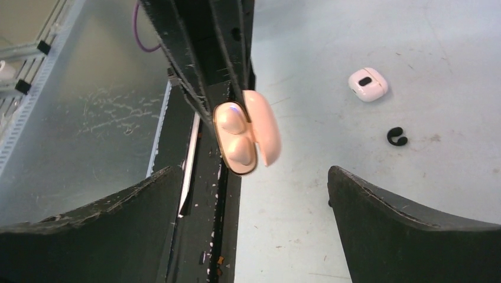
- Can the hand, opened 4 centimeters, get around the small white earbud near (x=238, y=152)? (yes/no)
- yes
